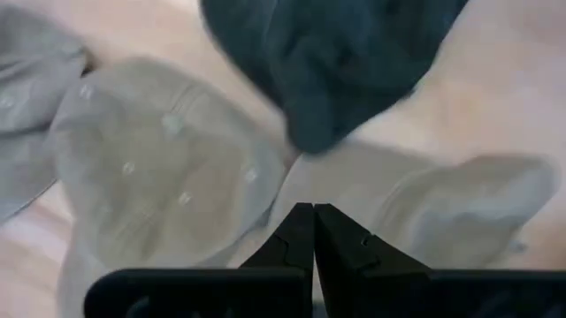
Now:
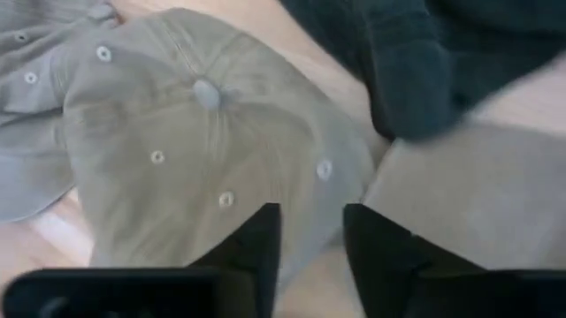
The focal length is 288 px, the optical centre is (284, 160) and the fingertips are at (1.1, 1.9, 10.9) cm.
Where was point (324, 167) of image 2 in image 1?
[252, 174]
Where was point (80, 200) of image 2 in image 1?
[68, 202]
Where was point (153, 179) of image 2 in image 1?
[126, 185]
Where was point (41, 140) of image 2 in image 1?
[18, 153]
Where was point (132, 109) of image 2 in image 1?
[109, 134]
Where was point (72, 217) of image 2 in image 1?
[44, 221]
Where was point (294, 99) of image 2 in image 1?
[233, 129]
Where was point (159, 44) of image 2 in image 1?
[133, 88]
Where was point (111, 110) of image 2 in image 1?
[92, 134]
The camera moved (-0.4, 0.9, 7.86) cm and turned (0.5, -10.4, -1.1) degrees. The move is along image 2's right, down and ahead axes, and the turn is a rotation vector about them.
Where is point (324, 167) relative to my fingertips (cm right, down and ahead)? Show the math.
In image 1: (252, 174)
Lens distortion: small
Corrected for the turn = (252, 174) rotated by (-0.5, 10.4, 1.1) degrees = (304, 176)
Parallax in x = 304 - 324 = -20 px
Pixels from centre = 304 - 284 = 20 px
Depth = (focal length * move right - pixels from centre * move ahead) / parallax = (288 * (-0.4) - 20 * 7.86) / (-20) = (-115.2 - 157.2) / (-20) = -272.4 / (-20) = 13.6 cm
Right of the camera = (x - centre x) * depth / focal length = (324 - 284) * 13.6 / 288 = 1.9 cm
Down from the camera = (y - centre y) * depth / focal length = (167 - 160) * 13.6 / 288 = 0.3 cm
From the fingertips = (right, down, depth) - fingertips = (1.9, 0.3, 13.6) - (1.1, 1.9, 10.9) = (0.8, -1.6, 2.7) cm
Between the fingers? no
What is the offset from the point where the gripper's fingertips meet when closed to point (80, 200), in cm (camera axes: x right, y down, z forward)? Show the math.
In image 1: (68, 202)
Lens distortion: small
Corrected for the turn = (68, 202) rotated by (-0.5, 10.4, 1.1) degrees = (140, 197)
Parallax in x = 140 - 80 = 60 px
Pixels from centre = 140 - 284 = -144 px
Depth = (focal length * move right - pixels from centre * move ahead) / parallax = (288 * (-0.4) - (-144) * 7.86) / 60 = (-115.2 - (-1131.84)) / 60 = 1016.64 / 60 = 16.9 cm
Right of the camera ~ -12.1 cm
Down from the camera ~ 2.4 cm
From the fingertips = (right, down, depth) - fingertips = (-12.1, 2.4, 16.9) - (1.1, 1.9, 10.9) = (-13.2, 0.5, 6.0) cm
Between the fingers? no
